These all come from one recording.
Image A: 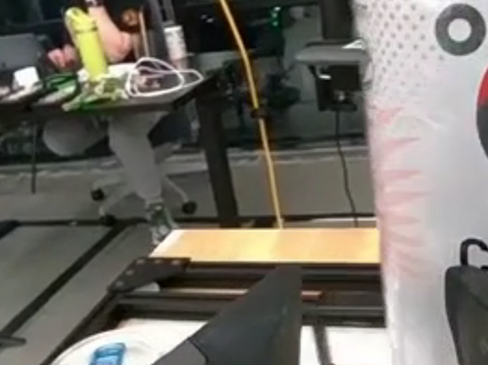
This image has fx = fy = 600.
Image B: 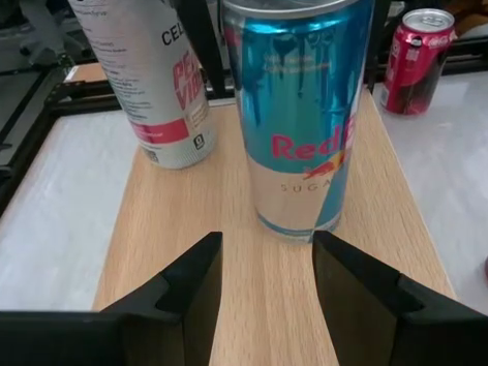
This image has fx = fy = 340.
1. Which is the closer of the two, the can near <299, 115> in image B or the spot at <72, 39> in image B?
the can near <299, 115> in image B
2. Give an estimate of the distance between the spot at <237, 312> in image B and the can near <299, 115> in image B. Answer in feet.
0.3 ft
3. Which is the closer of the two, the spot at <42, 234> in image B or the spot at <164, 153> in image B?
the spot at <164, 153> in image B
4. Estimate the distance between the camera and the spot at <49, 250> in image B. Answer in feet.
1.3 ft
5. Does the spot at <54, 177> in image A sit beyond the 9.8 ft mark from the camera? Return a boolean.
true
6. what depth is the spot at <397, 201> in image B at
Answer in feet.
0.7 ft
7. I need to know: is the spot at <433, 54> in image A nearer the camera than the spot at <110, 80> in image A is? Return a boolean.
true
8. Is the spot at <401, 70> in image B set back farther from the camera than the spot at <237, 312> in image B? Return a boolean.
true
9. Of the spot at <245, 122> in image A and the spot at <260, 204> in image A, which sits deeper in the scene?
the spot at <245, 122> in image A
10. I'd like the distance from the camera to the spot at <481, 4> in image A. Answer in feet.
0.3 ft
